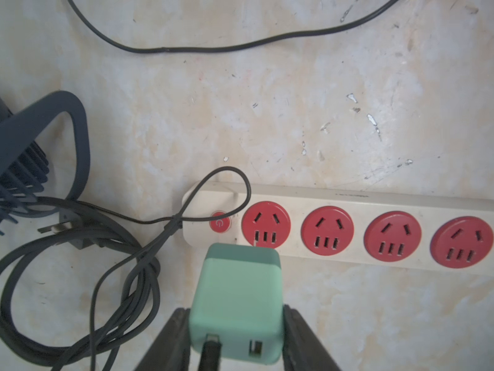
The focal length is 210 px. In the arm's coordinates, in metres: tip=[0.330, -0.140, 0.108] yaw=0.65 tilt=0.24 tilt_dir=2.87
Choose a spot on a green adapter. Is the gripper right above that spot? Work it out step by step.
Green adapter: at (237, 282)
Going straight down, the gripper lands at: (229, 313)
Error right in the picture ~ 0.004 m
Error up in the picture ~ 0.013 m
Picture right, in the arm's axes = (cos(yaw), sin(yaw)) = (cos(0.65), sin(0.65)) = (0.796, 0.605)
Picture up, in the arm's axes = (-sin(yaw), cos(yaw)) = (-0.605, 0.796)
Move = error right * picture right + error up * picture up = 0.004 * (0.796, 0.605) + 0.013 * (-0.605, 0.796) = (-0.005, 0.013) m
Goal = tip + move = (0.330, -0.140) + (-0.005, 0.013) = (0.325, -0.127) m
Length of the move = sqrt((-0.005)**2 + 0.013**2) = 0.014 m
Lined up (within 0.02 m)? 0.014 < 0.02, so yes
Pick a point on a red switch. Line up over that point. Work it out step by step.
Red switch: at (219, 223)
Going straight down, the gripper lands at: (229, 313)
Error right in the picture ~ -0.017 m
Error up in the picture ~ 0.011 m
Picture right, in the arm's axes = (cos(yaw), sin(yaw)) = (cos(0.65), sin(0.65)) = (0.796, 0.605)
Picture up, in the arm's axes = (-sin(yaw), cos(yaw)) = (-0.605, 0.796)
Move = error right * picture right + error up * picture up = -0.017 * (0.796, 0.605) + 0.011 * (-0.605, 0.796) = (-0.020, -0.002) m
Goal = tip + move = (0.330, -0.140) + (-0.020, -0.002) = (0.310, -0.142) m
Length of the move = sqrt((-0.020)**2 + (-0.002)**2) = 0.02010 m
Lined up before moving (within 0.02 m)? 0.02010 >= 0.02, so no
